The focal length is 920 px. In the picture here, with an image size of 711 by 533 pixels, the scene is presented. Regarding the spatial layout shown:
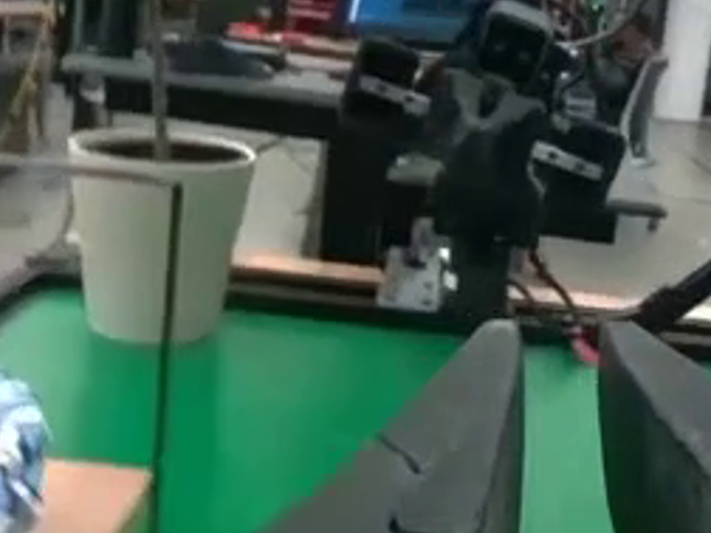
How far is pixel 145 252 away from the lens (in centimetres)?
68.1

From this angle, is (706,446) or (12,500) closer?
(706,446)

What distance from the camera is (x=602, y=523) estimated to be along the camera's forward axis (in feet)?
1.655

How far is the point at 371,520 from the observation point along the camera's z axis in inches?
2.49

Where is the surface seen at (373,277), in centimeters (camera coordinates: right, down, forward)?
(2.0, 1.0, 87.1)

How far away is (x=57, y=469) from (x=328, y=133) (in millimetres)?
799

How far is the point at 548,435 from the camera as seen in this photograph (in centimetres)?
60.3

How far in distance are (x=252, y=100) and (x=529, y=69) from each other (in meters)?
0.639

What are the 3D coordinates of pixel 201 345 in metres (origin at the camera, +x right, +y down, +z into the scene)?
(-0.112, 0.058, 0.711)

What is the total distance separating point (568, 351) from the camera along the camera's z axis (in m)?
0.755

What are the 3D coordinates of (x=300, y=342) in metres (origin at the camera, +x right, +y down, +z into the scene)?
(-0.040, 0.058, 0.732)

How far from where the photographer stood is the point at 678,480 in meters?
0.075

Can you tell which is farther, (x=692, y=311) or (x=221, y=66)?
(x=221, y=66)

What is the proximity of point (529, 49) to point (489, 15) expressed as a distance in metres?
0.035

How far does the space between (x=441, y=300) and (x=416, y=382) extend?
0.442 ft

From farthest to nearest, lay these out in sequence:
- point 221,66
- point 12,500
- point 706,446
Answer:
point 221,66 > point 12,500 > point 706,446

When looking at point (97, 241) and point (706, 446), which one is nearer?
point (706, 446)

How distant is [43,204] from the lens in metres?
4.498

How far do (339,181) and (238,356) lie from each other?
1.783 feet

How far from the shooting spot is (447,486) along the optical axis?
68 millimetres

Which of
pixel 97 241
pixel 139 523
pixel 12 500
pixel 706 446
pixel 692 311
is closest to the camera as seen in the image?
pixel 706 446

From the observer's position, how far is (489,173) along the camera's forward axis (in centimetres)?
57.1

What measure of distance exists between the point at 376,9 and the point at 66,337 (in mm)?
576
